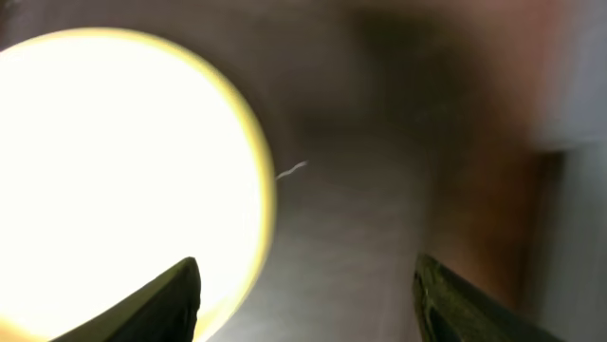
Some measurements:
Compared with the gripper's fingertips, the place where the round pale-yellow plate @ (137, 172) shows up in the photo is higher.
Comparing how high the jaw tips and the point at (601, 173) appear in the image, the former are lower.
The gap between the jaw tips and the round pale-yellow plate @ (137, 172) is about 14 cm.
